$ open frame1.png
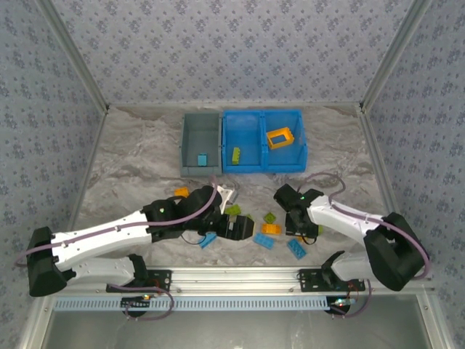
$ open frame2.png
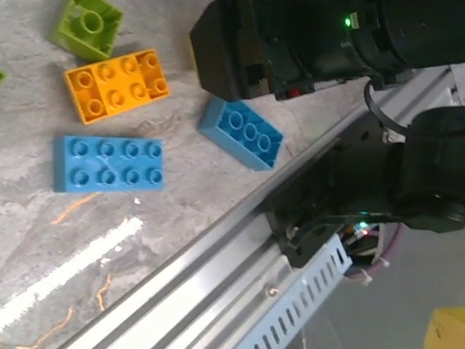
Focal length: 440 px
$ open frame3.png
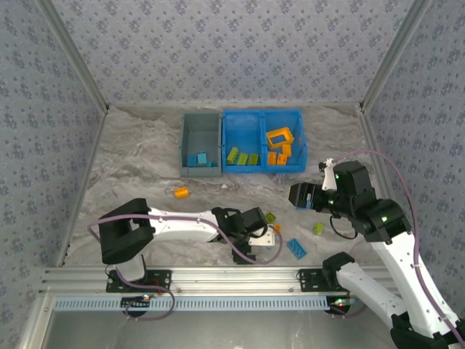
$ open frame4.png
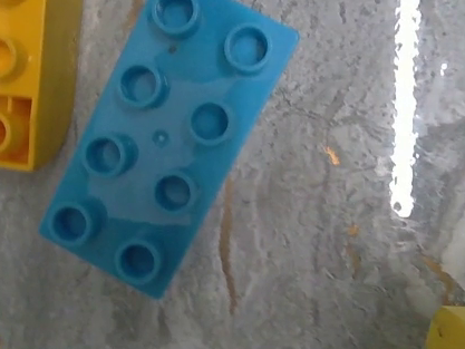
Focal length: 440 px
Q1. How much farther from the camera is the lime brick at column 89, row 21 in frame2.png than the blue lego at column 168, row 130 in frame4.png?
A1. 6.4 inches

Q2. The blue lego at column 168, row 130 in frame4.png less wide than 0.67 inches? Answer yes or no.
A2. No

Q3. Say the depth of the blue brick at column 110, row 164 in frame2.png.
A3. 10.1 inches

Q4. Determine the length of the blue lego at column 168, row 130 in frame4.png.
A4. 2.5 inches

